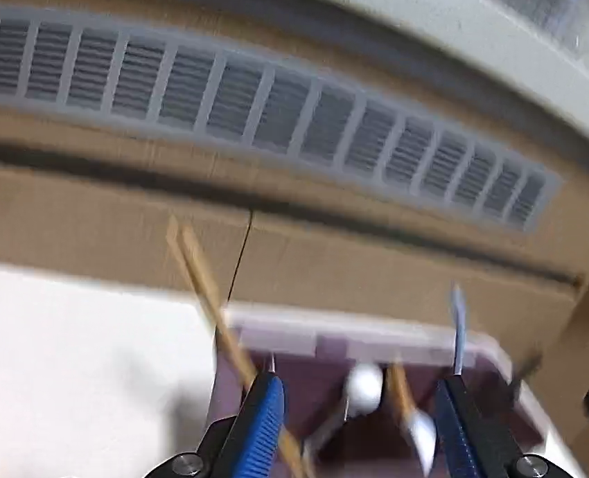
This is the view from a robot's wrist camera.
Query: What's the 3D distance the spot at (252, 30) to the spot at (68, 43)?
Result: 137 millimetres
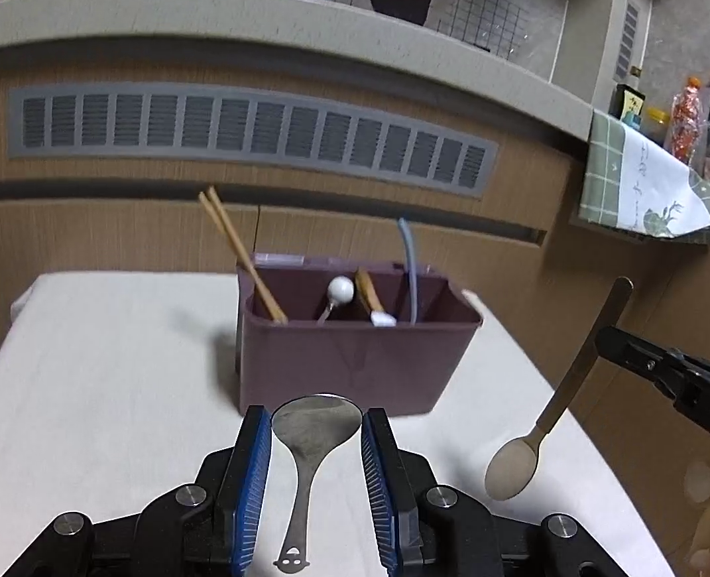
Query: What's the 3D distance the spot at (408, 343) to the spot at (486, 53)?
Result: 353 millimetres
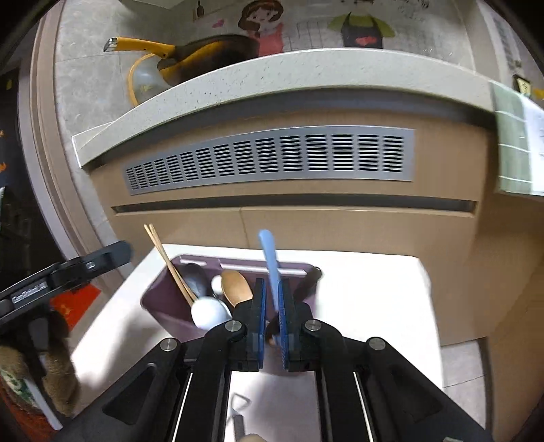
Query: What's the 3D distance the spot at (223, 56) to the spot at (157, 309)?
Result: 569 millimetres
